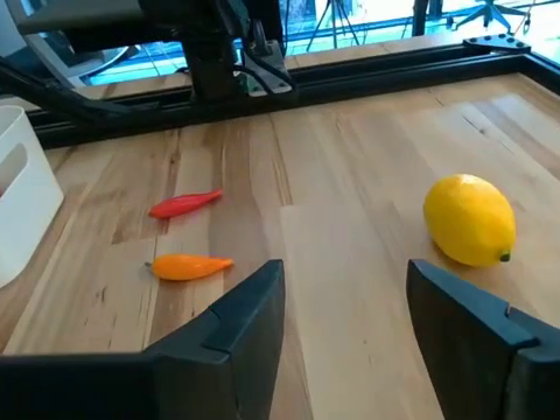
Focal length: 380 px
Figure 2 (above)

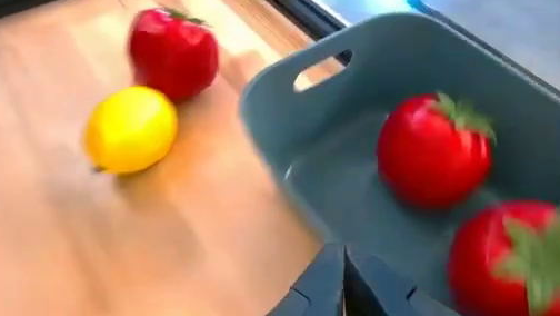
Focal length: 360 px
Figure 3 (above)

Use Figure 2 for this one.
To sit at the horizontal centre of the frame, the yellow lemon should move left.
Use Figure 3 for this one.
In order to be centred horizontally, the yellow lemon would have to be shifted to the right.
